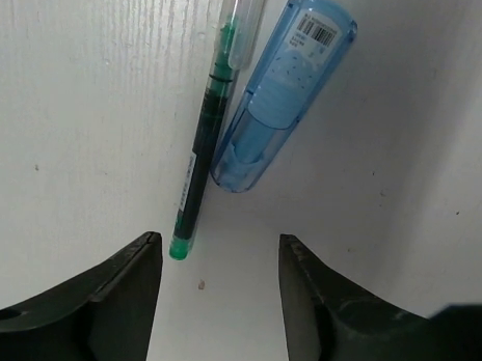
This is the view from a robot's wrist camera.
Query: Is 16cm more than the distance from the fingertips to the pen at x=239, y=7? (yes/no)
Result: Yes
